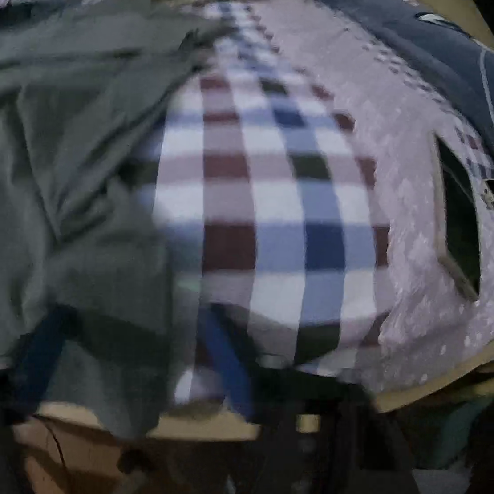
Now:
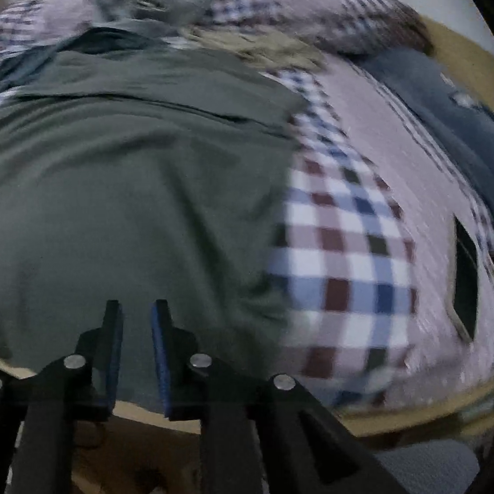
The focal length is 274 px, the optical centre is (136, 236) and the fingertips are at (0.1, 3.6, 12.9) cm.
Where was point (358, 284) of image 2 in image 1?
[273, 227]
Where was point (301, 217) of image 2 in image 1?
[181, 144]
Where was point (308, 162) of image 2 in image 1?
[208, 80]
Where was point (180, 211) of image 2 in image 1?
[20, 163]
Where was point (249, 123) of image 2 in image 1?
[140, 56]
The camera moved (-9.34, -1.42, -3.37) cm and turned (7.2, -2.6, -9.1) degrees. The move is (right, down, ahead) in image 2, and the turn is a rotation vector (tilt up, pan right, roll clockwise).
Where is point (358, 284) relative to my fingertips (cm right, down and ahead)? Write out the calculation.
In image 1: (273, 227)
Lens distortion: too large to triangulate
Estimated depth ≈ 15.2 cm
Right of the camera ≈ 16.6 cm
Down from the camera ≈ 3.6 cm
Offset = (right, down, depth) − fingertips = (16.6, 3.6, 15.2) − (0.1, 3.6, 12.9) = (16.5, 0.0, 2.3) cm
Would the fingertips close on that exact spot? no
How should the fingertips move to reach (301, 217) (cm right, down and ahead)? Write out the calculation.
In image 1: (181, 144)
Lens distortion: too large to triangulate
Estimated depth ≈ 19.5 cm
Right of the camera ≈ 13.5 cm
Down from the camera ≈ -1.6 cm
Offset = (right, down, depth) − fingertips = (13.5, -1.6, 19.5) − (0.1, 3.6, 12.9) = (13.4, -5.2, 6.6) cm
Would the fingertips close on that exact spot? no
